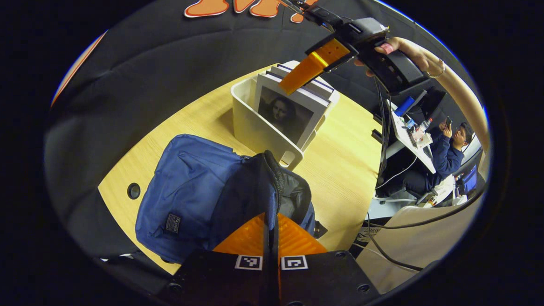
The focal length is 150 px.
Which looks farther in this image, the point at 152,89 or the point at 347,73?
the point at 347,73

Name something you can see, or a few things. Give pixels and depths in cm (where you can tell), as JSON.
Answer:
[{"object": "person", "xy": [444, 148]}, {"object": "white bookshelf", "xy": [252, 123], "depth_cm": 35.5}, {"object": "cable", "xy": [412, 226]}, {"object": "blue schoolbag", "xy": [188, 185], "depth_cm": 27.8}, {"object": "wooden table", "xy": [350, 161], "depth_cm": 52.9}]

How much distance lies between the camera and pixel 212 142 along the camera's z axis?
342 mm

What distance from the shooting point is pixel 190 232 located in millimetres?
228

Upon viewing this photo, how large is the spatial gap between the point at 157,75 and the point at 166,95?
101 millimetres

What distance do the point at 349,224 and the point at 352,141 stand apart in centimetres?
39.3

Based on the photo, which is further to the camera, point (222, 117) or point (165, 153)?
point (222, 117)

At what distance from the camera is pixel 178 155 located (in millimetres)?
287

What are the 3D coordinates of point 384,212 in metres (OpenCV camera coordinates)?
(1.805, 1.057, 1.700)

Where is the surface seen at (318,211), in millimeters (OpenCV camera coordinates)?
(142, 200, 405)

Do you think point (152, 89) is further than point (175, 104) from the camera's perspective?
No

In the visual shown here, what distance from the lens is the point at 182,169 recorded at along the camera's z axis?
0.28 metres

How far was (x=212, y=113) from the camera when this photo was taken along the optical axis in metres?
0.51

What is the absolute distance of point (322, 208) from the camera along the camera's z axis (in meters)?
0.41

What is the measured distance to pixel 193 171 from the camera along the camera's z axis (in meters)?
0.29

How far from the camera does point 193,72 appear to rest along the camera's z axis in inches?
14.08

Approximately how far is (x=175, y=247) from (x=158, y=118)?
44.5 cm

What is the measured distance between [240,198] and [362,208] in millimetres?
435
